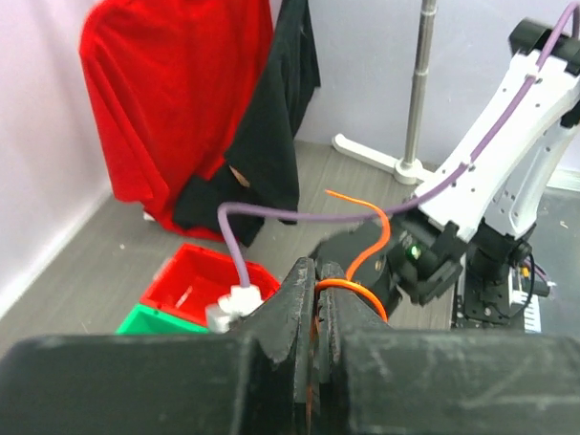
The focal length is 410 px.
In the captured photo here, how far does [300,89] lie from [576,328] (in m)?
0.63

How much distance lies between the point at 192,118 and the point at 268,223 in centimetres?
23.5

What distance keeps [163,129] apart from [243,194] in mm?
174

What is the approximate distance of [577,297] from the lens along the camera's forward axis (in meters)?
0.64

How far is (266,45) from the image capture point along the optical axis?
80.7 cm

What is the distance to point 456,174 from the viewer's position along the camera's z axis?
37.5 cm

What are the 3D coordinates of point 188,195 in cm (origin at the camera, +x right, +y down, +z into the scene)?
(-18.5, -4.1, 77.7)

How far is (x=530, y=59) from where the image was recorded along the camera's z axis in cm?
36.0

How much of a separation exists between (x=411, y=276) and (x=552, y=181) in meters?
0.64

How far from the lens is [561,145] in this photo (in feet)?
1.44

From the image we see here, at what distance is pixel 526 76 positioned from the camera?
35.7 centimetres

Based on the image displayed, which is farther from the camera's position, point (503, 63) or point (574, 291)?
point (503, 63)

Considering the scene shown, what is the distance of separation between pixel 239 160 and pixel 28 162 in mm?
425

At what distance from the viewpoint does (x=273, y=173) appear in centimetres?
54.2

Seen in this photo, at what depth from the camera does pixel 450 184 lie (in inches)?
14.91

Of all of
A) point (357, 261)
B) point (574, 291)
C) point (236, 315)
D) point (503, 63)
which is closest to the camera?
point (357, 261)

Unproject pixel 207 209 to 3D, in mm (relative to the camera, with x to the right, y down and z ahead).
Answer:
(-148, -14, 764)

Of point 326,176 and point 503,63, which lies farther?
point 326,176

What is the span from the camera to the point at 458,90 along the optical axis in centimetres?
79.9

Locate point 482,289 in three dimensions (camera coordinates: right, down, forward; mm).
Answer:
(317, 118, 658)

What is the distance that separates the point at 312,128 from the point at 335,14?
0.27m

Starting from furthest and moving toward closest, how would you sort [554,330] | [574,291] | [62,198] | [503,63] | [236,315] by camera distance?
[62,198] → [503,63] → [574,291] → [554,330] → [236,315]

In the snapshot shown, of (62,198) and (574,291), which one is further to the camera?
(62,198)
